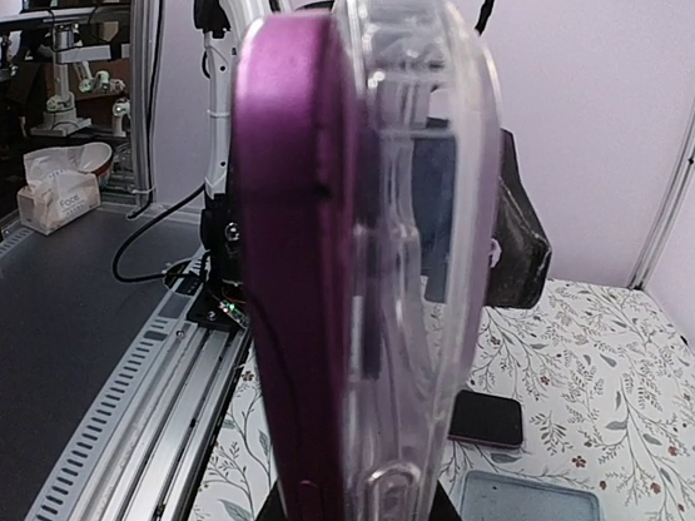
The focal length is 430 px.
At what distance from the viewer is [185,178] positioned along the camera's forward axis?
0.748m

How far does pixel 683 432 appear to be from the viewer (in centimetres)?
40.7

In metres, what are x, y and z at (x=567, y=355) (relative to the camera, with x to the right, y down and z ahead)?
(0.309, 0.135, 0.536)

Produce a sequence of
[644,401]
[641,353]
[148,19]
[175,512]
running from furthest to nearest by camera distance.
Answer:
[148,19] → [641,353] → [644,401] → [175,512]

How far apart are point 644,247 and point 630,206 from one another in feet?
0.360

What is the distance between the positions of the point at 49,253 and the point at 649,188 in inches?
42.92

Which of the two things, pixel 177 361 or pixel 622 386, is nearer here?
pixel 177 361

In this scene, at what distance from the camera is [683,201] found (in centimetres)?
64.9

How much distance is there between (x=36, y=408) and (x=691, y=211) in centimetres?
104.6

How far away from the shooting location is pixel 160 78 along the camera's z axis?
0.652m

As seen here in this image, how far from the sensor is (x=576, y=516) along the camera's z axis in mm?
319

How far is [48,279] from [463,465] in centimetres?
60.4

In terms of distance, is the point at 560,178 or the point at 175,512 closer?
the point at 175,512

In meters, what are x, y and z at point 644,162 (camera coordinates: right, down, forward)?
(0.563, -0.181, 0.658)

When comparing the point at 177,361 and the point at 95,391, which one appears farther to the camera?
the point at 177,361

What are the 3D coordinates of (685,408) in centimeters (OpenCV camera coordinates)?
(47.3, 21.4, 44.4)

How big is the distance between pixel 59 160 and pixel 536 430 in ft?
2.805

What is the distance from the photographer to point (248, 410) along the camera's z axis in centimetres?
41.0

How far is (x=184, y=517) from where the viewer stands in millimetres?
299

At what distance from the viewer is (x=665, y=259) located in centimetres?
69.5

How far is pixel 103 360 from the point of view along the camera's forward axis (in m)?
0.427

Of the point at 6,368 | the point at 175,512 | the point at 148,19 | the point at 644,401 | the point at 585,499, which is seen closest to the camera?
the point at 175,512

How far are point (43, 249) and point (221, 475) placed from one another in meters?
0.512
